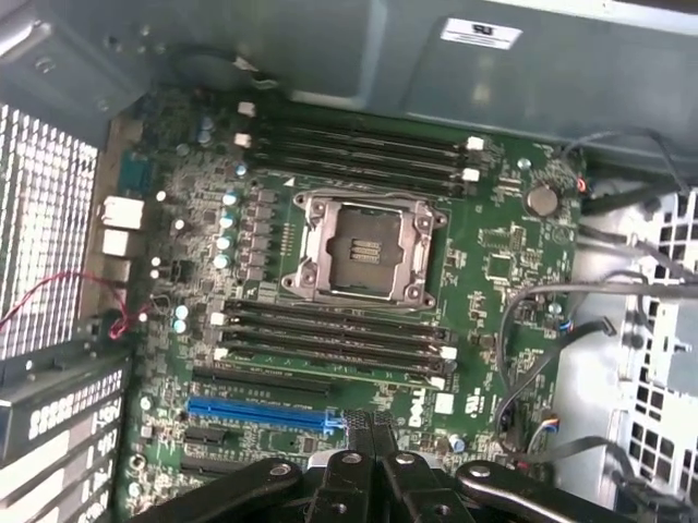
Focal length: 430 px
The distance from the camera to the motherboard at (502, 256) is 29 centimeters.
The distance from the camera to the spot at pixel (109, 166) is 26 centimeters.
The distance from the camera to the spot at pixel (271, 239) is 29 centimeters.
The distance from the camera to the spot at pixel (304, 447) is 29 centimeters.
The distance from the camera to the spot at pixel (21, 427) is 18 centimeters.
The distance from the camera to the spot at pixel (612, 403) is 31 centimeters.
